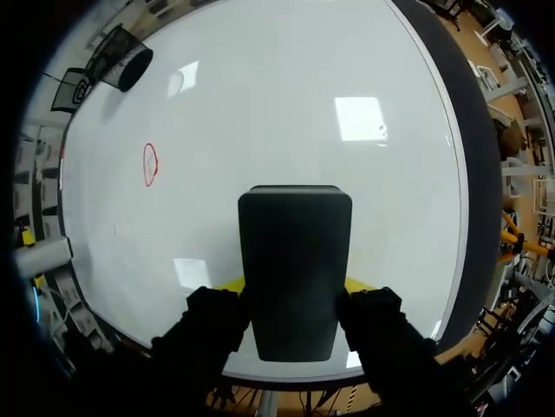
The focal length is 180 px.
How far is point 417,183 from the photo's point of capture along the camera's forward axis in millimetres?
135

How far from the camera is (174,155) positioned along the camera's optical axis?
0.150m

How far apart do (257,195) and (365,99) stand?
0.444ft

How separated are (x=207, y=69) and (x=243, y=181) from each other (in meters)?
0.137

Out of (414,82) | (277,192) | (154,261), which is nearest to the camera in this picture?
(277,192)

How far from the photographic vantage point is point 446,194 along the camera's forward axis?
133mm

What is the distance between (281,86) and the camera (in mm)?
136

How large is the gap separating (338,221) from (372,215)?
84 mm

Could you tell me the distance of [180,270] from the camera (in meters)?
0.162

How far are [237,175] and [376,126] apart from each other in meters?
0.128

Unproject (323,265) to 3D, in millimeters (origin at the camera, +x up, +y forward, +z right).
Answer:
(-25, 77, 15)

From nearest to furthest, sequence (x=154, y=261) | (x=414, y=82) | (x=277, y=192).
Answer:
1. (x=277, y=192)
2. (x=414, y=82)
3. (x=154, y=261)

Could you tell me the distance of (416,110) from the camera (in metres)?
0.127

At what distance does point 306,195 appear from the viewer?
73mm

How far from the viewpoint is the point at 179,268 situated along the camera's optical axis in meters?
0.162

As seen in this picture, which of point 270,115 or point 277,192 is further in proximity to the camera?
point 270,115

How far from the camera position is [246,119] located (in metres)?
0.142

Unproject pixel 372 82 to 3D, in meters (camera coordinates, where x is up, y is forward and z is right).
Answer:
(0.119, 0.129, 0.078)

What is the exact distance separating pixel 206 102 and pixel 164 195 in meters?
0.102

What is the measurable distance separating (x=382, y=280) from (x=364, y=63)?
21.2 cm

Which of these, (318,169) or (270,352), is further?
(318,169)

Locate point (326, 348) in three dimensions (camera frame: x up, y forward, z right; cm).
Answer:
(-8.4, 8.5, 2.2)

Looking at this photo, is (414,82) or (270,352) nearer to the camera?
(270,352)
